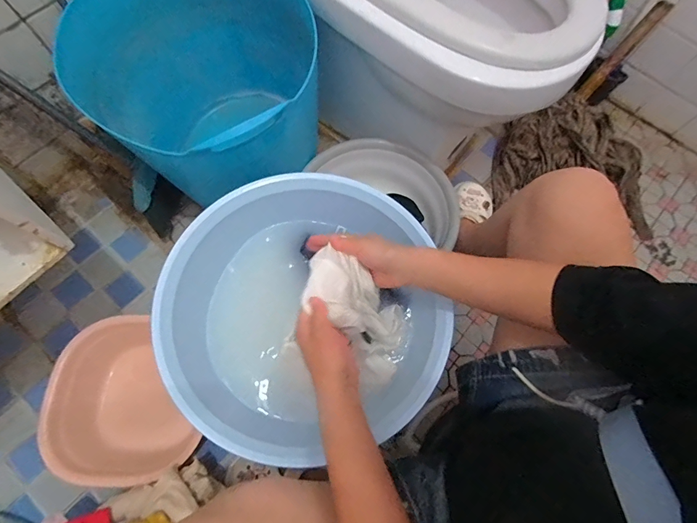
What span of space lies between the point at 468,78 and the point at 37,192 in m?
0.983

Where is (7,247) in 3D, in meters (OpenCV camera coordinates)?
(-0.435, -0.019, 0.470)

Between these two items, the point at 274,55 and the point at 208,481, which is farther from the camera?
the point at 274,55

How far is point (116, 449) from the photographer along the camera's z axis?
26.49 inches

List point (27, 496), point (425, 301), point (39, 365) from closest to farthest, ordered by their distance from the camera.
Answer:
1. point (425, 301)
2. point (27, 496)
3. point (39, 365)

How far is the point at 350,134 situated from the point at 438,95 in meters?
0.388

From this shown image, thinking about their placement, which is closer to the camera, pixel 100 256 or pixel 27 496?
pixel 27 496

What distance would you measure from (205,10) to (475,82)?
1.809 ft

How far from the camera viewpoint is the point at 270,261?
638mm

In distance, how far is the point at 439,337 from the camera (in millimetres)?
502

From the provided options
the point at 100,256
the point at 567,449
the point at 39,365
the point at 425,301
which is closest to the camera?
the point at 567,449

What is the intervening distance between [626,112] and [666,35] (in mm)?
198

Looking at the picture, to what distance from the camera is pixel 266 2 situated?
27.62 inches

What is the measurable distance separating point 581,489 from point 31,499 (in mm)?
903

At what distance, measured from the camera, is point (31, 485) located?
0.689 meters

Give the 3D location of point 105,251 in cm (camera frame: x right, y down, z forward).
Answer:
(-56.3, -2.2, 85.2)

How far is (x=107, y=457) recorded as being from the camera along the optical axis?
2.169 ft

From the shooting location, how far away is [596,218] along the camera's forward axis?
1.361ft

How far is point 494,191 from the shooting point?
946 millimetres

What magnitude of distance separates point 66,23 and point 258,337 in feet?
2.014

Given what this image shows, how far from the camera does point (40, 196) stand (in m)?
0.879

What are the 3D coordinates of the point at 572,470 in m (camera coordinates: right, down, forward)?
(0.240, 0.225, 0.395)

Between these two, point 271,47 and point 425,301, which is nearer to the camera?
point 425,301
